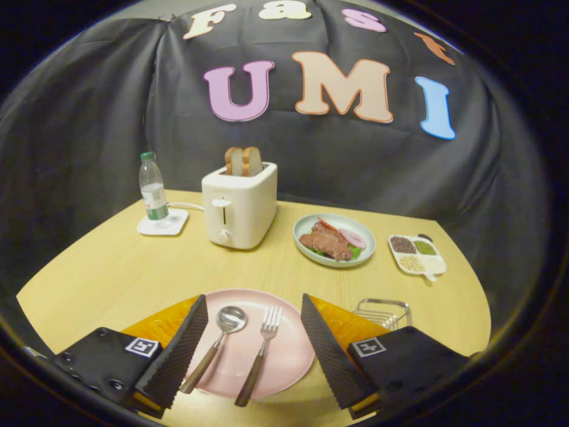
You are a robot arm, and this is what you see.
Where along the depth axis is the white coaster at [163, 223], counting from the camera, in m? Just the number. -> 0.473
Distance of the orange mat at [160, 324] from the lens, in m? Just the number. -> 0.077
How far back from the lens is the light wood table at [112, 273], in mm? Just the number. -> 292
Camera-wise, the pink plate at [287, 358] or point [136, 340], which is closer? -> point [136, 340]
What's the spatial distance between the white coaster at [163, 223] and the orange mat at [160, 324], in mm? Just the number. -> 478
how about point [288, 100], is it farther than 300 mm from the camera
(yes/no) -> Yes
